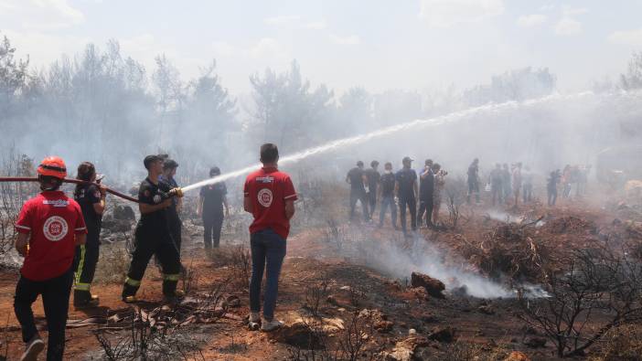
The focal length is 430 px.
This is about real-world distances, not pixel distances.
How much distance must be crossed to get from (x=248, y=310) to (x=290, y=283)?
1409 millimetres

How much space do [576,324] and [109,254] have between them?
8.24 meters

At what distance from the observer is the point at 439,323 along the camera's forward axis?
5.07 metres

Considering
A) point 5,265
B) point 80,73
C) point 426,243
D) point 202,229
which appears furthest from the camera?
point 80,73

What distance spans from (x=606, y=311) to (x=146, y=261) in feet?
19.8

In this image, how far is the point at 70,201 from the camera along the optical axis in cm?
333

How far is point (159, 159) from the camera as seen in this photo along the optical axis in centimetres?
518

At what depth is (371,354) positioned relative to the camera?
132 inches

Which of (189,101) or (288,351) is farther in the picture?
(189,101)

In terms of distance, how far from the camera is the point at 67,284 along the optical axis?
3.33 metres

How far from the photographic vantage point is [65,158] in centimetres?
2612

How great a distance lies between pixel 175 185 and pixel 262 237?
8.95ft

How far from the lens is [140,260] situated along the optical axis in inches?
194

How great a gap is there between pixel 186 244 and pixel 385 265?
5.39 meters

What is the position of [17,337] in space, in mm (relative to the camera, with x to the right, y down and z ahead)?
(-2810, 1458, 4012)

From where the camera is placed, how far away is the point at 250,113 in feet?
119

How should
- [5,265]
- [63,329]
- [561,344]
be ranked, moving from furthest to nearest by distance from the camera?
1. [5,265]
2. [561,344]
3. [63,329]

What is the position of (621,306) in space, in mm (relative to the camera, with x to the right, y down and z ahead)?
(3975, 1670, 5727)

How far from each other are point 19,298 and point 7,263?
181 inches

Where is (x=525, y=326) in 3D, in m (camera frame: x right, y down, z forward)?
(2.17, 1.55, 4.60)

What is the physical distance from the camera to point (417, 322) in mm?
5000

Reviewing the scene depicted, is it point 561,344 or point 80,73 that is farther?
point 80,73

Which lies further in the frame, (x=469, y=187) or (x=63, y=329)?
(x=469, y=187)
